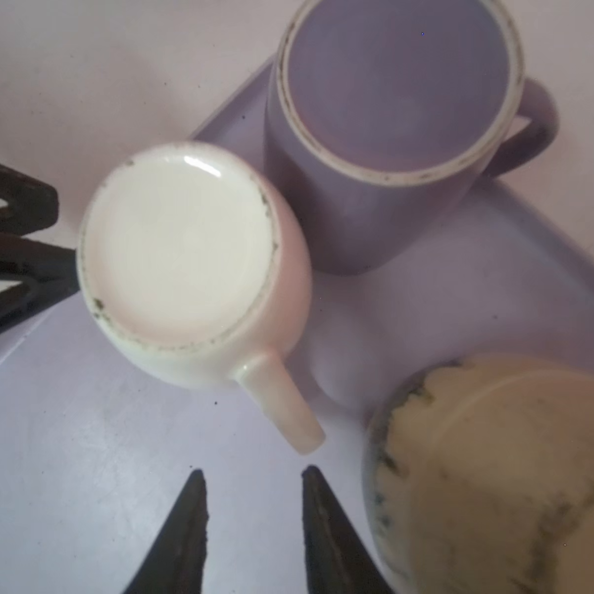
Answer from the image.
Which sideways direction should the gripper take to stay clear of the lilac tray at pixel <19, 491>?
right

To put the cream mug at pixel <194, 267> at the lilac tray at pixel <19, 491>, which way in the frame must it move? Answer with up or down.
down

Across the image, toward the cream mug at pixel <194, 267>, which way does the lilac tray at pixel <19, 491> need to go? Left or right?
right

